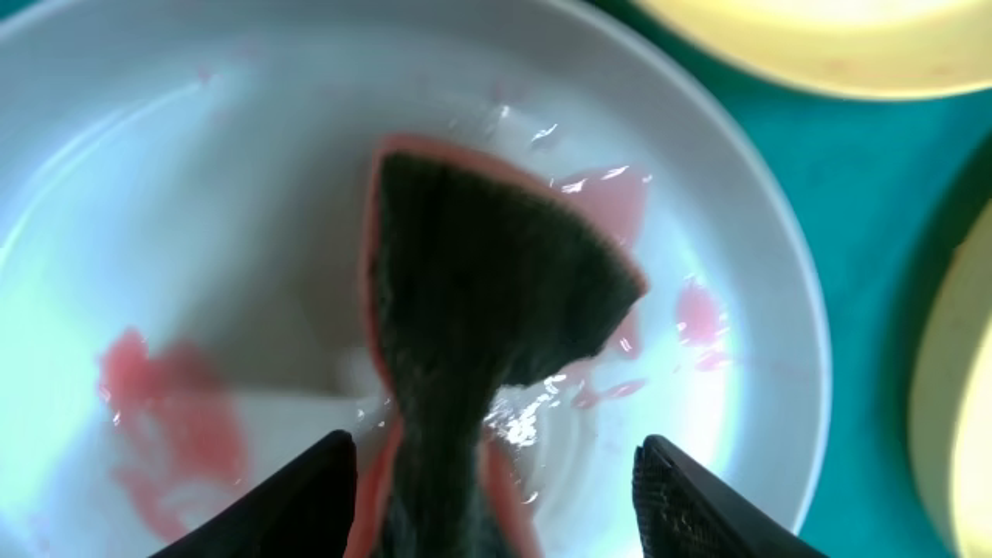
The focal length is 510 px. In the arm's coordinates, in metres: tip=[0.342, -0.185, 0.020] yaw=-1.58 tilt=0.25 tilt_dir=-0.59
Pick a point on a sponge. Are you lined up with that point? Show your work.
Sponge: at (501, 287)
Where the gripper would land: (481, 406)
Offset right in the picture ≈ 0.000 m
Offset up in the picture ≈ 0.036 m
Picture right, in the arm's axes = (cos(yaw), sin(yaw)) = (cos(-1.58), sin(-1.58)) = (-0.009, -1.000)
Picture up, in the arm's axes = (-sin(yaw), cos(yaw)) = (1.000, -0.009)
Move = offset right × picture right + offset up × picture up = 0.000 × (-0.009, -1.000) + 0.036 × (1.000, -0.009) = (0.036, 0.000) m
Target = tip + move = (0.342, -0.185) + (0.036, 0.000) = (0.378, -0.185) m
Length of the move = √(0.036² + 0.000²) = 0.036 m
Lined up (within 0.02 m)? 0.036 ≥ 0.02, so no
